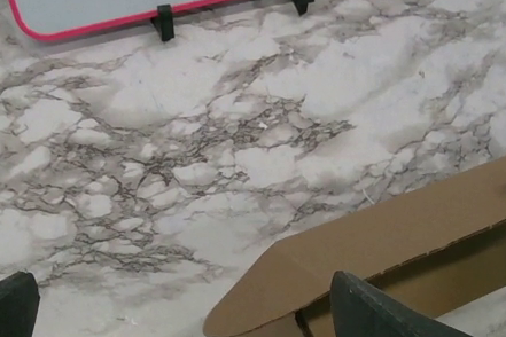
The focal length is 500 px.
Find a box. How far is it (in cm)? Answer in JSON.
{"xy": [433, 245], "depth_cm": 20.8}
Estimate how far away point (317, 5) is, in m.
0.530
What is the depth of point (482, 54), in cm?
53.1
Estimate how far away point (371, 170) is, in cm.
47.1
